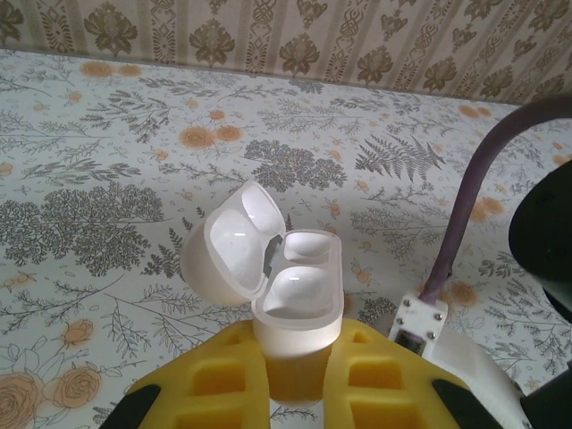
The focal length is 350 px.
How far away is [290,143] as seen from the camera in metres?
0.462

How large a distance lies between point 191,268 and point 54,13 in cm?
56.8

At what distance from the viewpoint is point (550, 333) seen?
1.193ft

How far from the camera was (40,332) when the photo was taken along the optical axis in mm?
257

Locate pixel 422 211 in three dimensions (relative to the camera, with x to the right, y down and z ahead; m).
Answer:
(0.168, -0.005, 0.438)

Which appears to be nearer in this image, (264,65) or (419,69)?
(264,65)

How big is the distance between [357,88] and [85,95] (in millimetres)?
411

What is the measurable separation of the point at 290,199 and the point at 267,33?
0.303 m

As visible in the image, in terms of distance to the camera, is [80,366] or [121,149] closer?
[80,366]

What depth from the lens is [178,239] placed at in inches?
13.11

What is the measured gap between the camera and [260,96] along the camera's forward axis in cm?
51.5

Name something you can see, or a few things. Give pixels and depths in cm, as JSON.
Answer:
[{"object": "charging case", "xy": [300, 295], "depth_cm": 8.7}]

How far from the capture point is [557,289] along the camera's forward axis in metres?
0.108

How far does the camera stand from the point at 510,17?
1.949ft

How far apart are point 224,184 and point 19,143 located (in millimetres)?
217

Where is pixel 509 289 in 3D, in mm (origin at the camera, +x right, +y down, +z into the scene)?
(250, 84, 390)

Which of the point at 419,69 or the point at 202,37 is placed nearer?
the point at 202,37

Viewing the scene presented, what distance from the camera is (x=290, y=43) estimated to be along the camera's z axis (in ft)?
1.835
